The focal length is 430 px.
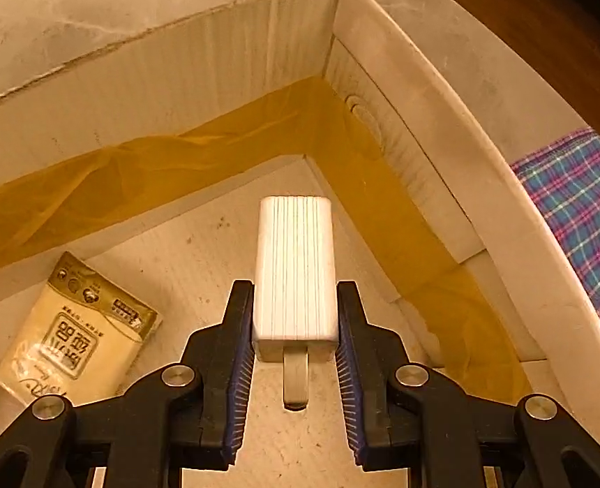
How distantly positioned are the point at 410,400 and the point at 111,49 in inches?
4.31

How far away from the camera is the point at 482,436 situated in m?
0.070

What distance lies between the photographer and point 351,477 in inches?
7.37

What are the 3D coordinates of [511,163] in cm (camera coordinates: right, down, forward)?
(13.5, -4.8, 24.8)

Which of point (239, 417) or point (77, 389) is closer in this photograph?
point (239, 417)

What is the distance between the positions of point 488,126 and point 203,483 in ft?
0.864

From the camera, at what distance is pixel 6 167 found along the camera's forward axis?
0.368ft

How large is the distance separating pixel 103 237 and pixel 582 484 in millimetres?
203

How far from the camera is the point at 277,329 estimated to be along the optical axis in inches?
4.09

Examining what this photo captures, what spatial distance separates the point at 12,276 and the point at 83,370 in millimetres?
62

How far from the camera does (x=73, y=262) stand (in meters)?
0.177

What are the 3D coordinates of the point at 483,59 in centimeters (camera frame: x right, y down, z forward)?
(13.5, -13.0, 27.1)

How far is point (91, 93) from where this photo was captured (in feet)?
0.350

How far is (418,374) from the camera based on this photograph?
0.084 meters

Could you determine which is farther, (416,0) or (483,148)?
(416,0)

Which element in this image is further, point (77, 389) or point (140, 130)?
point (77, 389)

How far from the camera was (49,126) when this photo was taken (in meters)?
0.108
